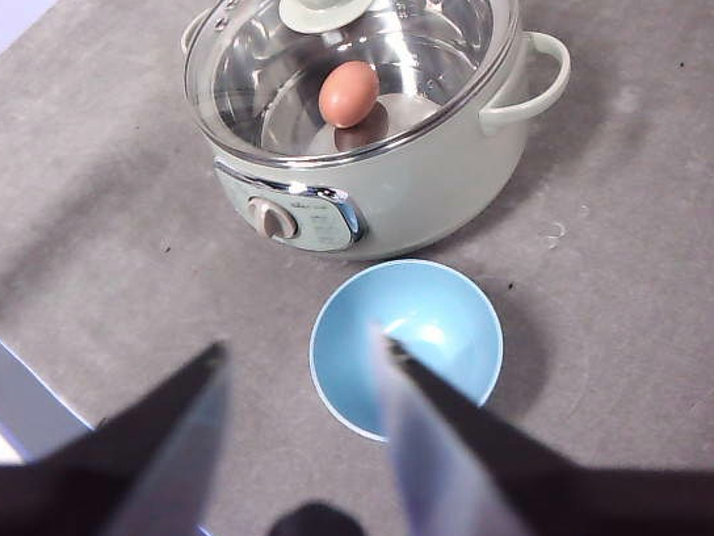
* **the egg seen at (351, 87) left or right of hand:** right
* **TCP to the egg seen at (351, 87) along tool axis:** 14 in
